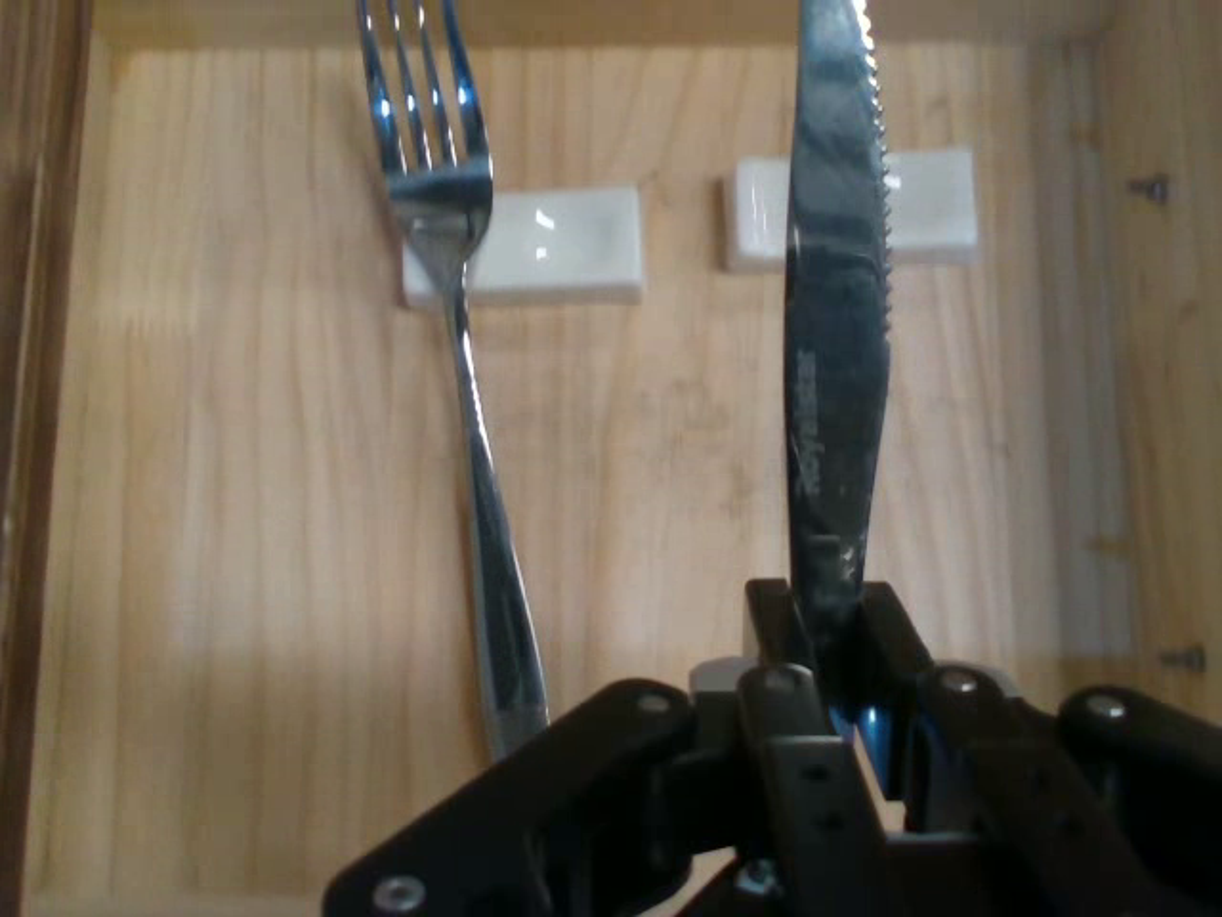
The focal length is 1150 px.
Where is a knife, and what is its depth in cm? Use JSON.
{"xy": [835, 383], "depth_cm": 16.8}
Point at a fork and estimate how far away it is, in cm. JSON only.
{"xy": [463, 383], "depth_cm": 35.1}
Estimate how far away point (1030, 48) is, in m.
0.39
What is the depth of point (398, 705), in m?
0.35
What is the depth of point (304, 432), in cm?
36.9
